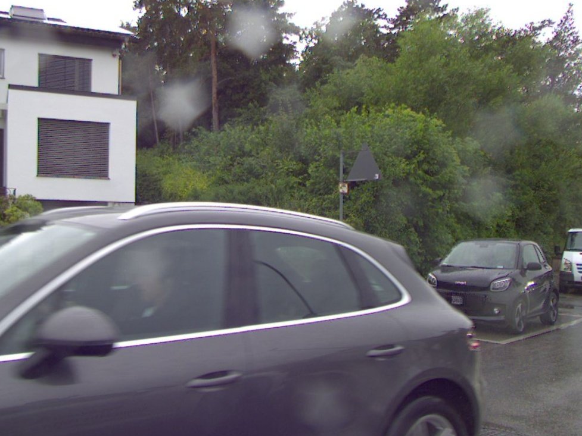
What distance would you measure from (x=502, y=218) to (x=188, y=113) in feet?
84.0

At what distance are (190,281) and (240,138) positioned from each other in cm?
2258

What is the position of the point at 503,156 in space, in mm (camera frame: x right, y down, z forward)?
(7657, -2170, 23064)

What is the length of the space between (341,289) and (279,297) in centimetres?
35

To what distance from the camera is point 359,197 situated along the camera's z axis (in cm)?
1419

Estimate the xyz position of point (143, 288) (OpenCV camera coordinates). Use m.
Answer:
(-0.93, 0.43, 3.58)

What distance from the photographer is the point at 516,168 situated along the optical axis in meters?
23.2

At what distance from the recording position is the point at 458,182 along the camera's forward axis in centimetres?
1592

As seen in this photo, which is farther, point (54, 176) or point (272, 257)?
point (54, 176)

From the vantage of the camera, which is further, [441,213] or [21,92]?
[21,92]

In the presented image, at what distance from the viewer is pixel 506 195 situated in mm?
22285

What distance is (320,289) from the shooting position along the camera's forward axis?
8.96ft

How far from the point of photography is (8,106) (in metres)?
17.1

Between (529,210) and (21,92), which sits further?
(529,210)

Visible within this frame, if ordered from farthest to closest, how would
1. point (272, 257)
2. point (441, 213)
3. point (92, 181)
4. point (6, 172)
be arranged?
point (92, 181) > point (6, 172) > point (441, 213) > point (272, 257)

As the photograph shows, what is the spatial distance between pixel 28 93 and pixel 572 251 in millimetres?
17165

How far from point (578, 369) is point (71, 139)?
656 inches

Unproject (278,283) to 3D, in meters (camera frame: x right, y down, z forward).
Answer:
(-0.07, 0.33, 3.08)

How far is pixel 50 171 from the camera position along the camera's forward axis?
17.8 metres

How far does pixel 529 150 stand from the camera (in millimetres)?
28099

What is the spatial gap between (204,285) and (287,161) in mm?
14985

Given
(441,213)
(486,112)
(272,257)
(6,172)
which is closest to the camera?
(272,257)

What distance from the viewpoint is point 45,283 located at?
331 cm
